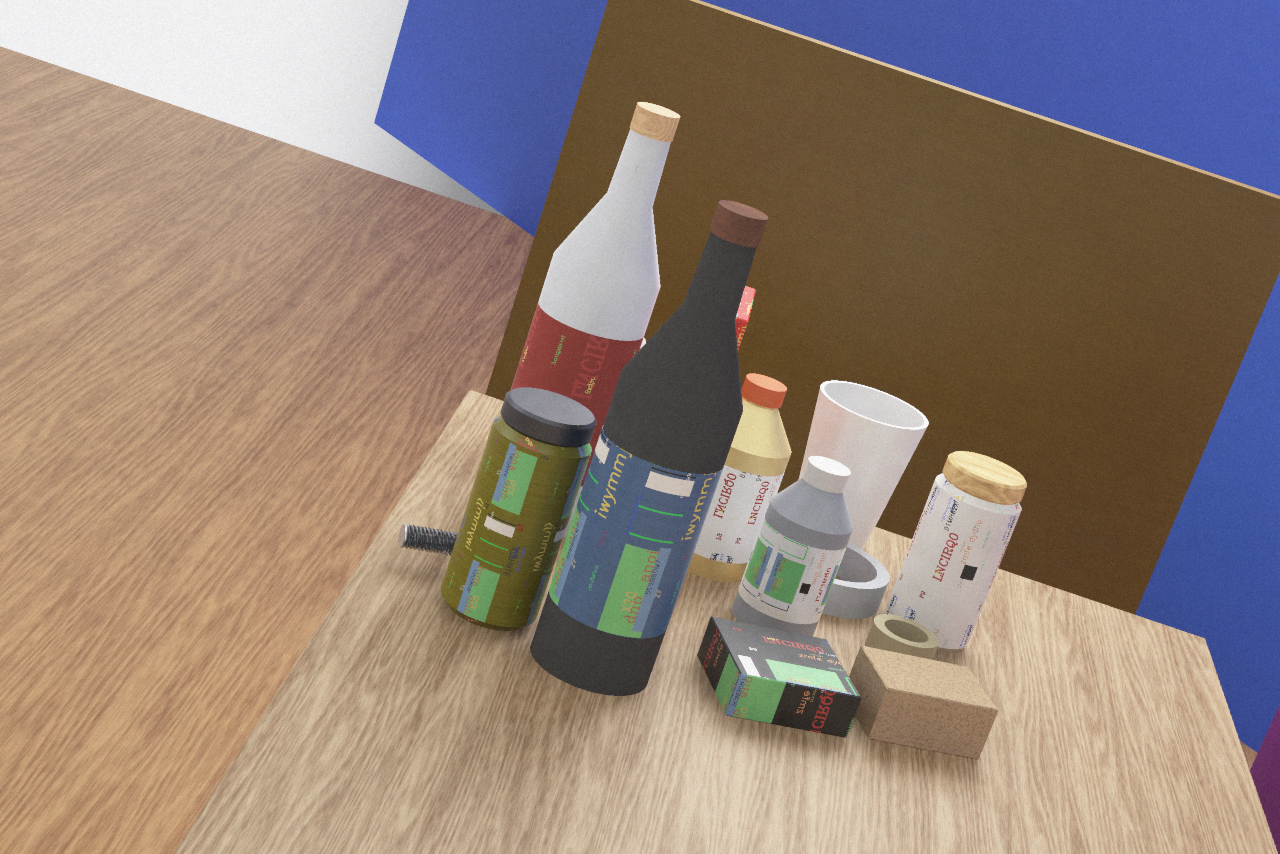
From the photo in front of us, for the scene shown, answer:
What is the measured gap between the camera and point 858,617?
1.62 meters

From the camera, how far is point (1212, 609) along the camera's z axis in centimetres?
434.9

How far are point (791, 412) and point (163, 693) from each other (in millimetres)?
1393

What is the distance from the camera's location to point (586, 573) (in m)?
1.36

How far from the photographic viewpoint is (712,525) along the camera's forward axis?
5.216ft

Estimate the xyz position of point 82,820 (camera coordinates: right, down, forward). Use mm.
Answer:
(-688, 485, 2821)

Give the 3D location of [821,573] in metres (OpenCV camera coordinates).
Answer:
(0.121, 0.098, 1.527)

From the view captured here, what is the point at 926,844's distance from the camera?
132.6 cm

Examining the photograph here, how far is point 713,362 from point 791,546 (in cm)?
23.5

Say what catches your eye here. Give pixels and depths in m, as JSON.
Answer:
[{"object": "jar", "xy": [518, 509], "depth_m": 1.381}]

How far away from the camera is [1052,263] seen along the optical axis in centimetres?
204.0

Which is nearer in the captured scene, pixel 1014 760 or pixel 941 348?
pixel 1014 760

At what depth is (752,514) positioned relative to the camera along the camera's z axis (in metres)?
1.59

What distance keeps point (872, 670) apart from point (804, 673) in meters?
0.05

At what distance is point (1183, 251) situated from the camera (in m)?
2.02

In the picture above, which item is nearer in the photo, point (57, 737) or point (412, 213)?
point (57, 737)

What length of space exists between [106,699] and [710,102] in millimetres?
1494
